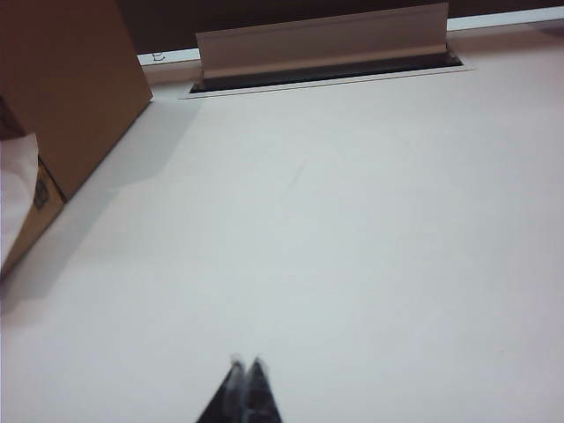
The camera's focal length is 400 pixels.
**Could you figure out which of the point at (433, 221) and the point at (162, 400) is farther away?**
The point at (433, 221)

**The point at (316, 398) closer than 0.14 m to the lens? (Y/N)**
N

**Along the viewing direction, how far away is the point at (469, 165)?**
0.360 m

**How far does the point at (36, 341) lie from the point of view of this shot?**
0.264 m

**how far is it the point at (463, 246) to the point at (427, 394)**
0.117 m

**Relative to the camera, is the point at (463, 246) farther off than the point at (427, 394)? (Y/N)**
Y

**Kindly provide the distance between the point at (316, 398) and the point at (469, 165).**
0.251 m

